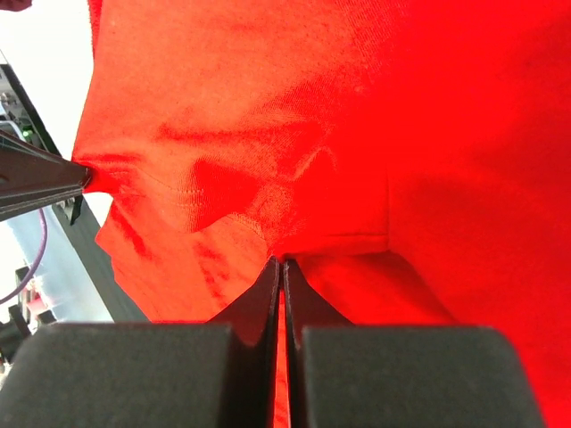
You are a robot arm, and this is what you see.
### Let me know the depth of the point at (241, 38). Report lengths in cm. Just the number.
14.1

### Is the point at (427, 358) nearer to the point the photo was taken from than the point at (58, 292)? Answer yes or no.
yes

### From the camera's point of view, which is nearer: the point at (531, 367) or the point at (90, 152)?
point at (531, 367)

### distance from camera to the point at (342, 199) in cm? Just the number.
13.0

